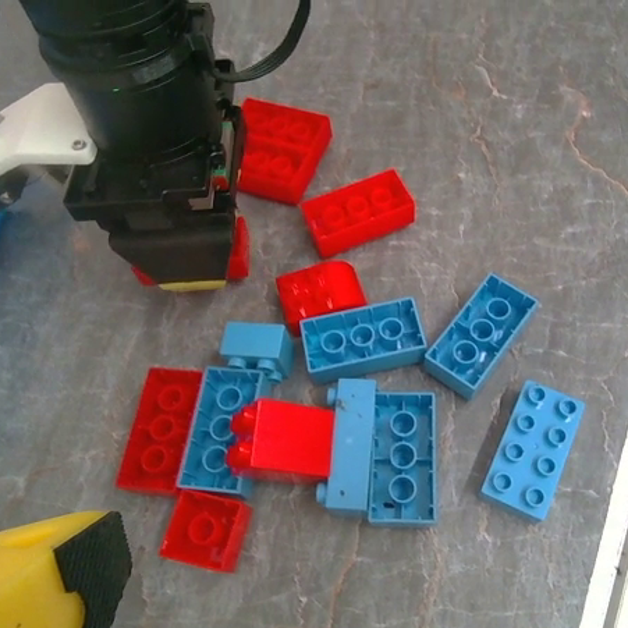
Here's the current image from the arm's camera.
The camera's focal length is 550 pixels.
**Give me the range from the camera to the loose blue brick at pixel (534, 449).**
The distance from the camera to the loose blue brick at pixel (534, 449) is 26.7 cm.

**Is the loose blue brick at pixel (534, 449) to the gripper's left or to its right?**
The loose blue brick at pixel (534, 449) lies to the gripper's right.

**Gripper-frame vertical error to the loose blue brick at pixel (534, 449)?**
The TCP, moving up or down in the end effector's frame to center on the loose blue brick at pixel (534, 449), needs to go 9.4 cm down.

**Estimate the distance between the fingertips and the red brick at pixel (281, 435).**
The red brick at pixel (281, 435) lies roughly 16.2 cm from the fingertips.

